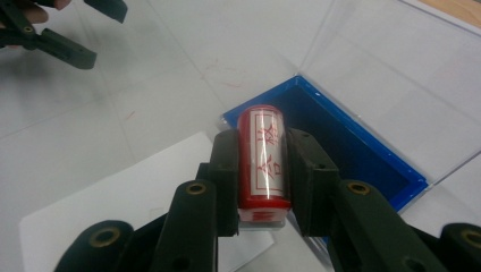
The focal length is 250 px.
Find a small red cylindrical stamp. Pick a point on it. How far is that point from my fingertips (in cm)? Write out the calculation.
Where the fingertips would meet: at (259, 150), depth ≈ 11.2 cm
Small red cylindrical stamp: at (261, 158), depth ≈ 9.0 cm
Forward = object depth - fingertip depth = 9.0 - 11.2 = -2.2 cm
Right of the fingertips ≈ -0.1 cm
Down from the fingertips ≈ 0.2 cm
Distance = √(forward² + right² + down²) = √((-2.2)² + (-0.1)² + 0.2²) = 2.2 cm
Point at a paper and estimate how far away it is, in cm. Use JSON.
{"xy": [141, 187], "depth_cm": 18.8}
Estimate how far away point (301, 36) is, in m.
0.288
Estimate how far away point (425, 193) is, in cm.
17.8
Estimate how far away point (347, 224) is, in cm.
6.2
